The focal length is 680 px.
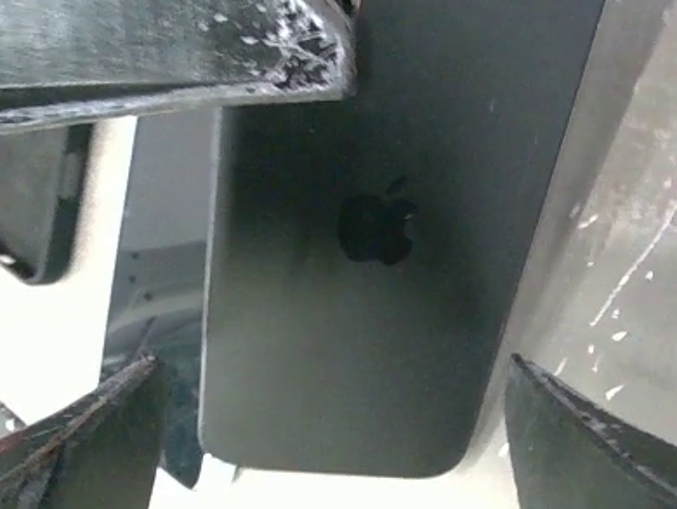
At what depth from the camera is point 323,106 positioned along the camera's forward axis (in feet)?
0.44

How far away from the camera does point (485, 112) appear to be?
0.14 metres

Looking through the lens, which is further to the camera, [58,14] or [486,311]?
[486,311]

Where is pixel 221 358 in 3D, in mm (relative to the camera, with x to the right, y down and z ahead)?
(-27, 25, 160)

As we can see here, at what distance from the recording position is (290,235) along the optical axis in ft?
0.48

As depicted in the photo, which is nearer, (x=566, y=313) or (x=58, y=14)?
(x=58, y=14)

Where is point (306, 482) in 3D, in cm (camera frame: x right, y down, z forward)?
(-1.0, 7.5, 22.0)

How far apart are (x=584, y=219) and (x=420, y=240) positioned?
1.68 inches

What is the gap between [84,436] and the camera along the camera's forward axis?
10.0 centimetres

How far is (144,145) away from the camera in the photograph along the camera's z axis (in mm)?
241

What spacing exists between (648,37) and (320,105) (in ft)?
0.25

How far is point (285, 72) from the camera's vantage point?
4.81 inches

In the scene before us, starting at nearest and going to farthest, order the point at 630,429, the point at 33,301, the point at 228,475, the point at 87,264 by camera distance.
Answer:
1. the point at 630,429
2. the point at 228,475
3. the point at 87,264
4. the point at 33,301

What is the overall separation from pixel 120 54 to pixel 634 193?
0.370 ft

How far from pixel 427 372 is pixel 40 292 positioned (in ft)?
0.70

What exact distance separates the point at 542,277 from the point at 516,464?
5.1 centimetres

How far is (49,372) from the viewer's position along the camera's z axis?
0.31m

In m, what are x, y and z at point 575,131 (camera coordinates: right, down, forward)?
(0.056, -0.029, 0.162)

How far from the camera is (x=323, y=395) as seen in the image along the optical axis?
16.6cm

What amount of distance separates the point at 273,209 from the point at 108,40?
4.6 centimetres

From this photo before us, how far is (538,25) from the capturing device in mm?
129

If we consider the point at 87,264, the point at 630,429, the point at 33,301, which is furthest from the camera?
the point at 33,301

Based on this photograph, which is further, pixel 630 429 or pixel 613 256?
pixel 613 256
